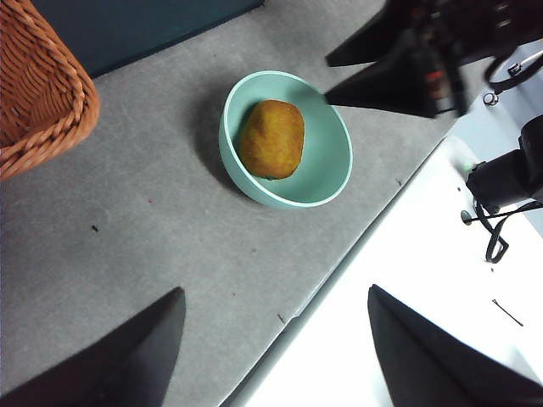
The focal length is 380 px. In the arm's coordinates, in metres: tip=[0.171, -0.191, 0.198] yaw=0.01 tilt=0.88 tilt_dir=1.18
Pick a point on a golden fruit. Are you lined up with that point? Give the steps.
Golden fruit: pixel (271, 138)
Going straight down, the gripper lands at: (168, 344)
Offset right in the picture ≈ 0.056 m
Offset up in the picture ≈ 0.157 m
Picture right, in the arm's axes = (cos(yaw), sin(yaw)) = (cos(0.01), sin(0.01)) = (1.000, 0.010)
Picture up, in the arm's axes = (-sin(yaw), cos(yaw)) = (-0.010, 1.000)
Move = offset right × picture right + offset up × picture up = 0.056 × (1.000, 0.010) + 0.157 × (-0.010, 1.000) = (0.054, 0.158) m
New position = tip + move = (0.171, -0.191) + (0.054, 0.158) = (0.225, -0.033) m
Length of the move = √(0.054² + 0.158²) = 0.167 m
Lined up (within 0.02 m)? 0.167 ≥ 0.02, so no
